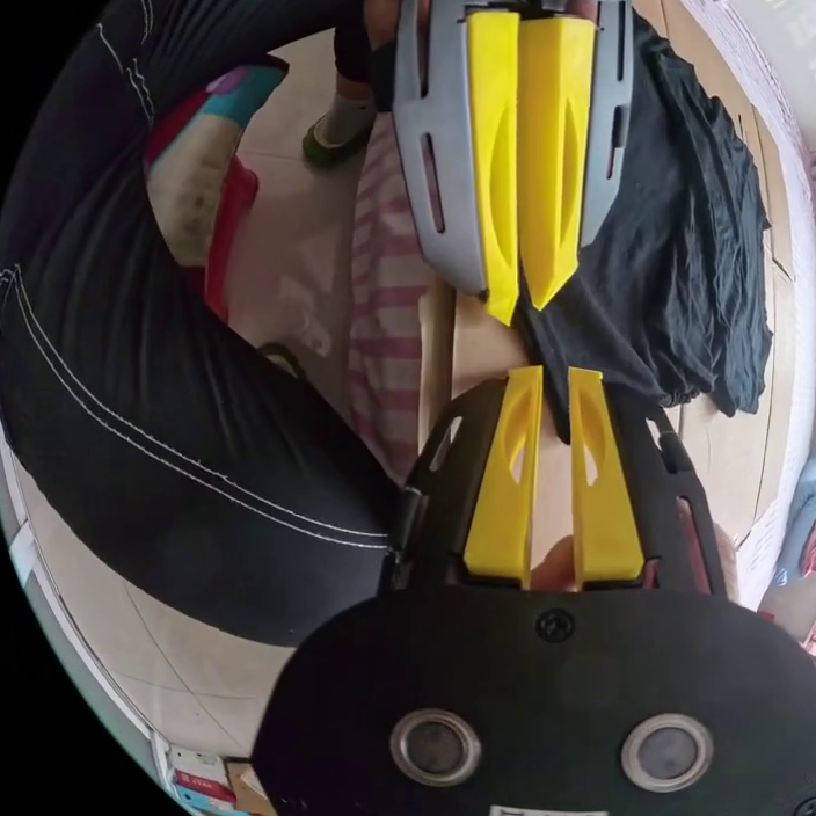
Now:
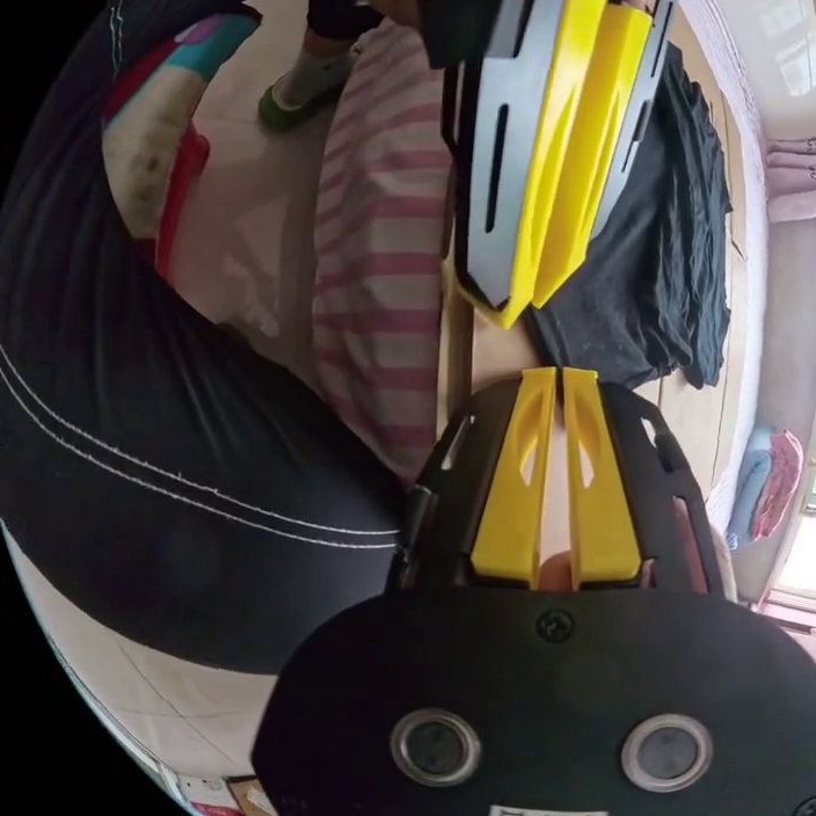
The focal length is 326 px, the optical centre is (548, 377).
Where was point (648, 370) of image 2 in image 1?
[660, 395]
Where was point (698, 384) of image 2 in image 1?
[729, 411]
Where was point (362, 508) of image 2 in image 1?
[356, 512]
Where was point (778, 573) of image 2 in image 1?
out of view
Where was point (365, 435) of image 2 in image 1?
[377, 449]
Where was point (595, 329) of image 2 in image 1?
[592, 356]
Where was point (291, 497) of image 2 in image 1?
[288, 492]
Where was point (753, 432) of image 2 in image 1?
[808, 462]
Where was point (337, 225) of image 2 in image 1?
[367, 259]
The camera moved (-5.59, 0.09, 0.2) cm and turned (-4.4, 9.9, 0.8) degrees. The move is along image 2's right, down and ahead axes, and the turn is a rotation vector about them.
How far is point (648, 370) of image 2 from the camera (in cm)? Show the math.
Same point in image 1: (660, 395)
Lens distortion: small
Without the rotation = (660, 395) rotated by (4.4, -9.9, -0.8) degrees = (600, 369)
Disparity in x = 600 − 648 = -48 px
Pixels from centre = 600 − 548 = 52 px
Depth = (focal length × move right − pixels from centre × move ahead) / disparity = (326 × (-5.59) − 52 × 0.2) / (-48) = (-1822.34 − 10.4) / (-48) = -1832.74 / (-48) = 38.2 cm
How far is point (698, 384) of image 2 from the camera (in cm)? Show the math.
Same point in image 1: (729, 411)
Lens distortion: too large to triangulate
Depth ≈ 57.2 cm
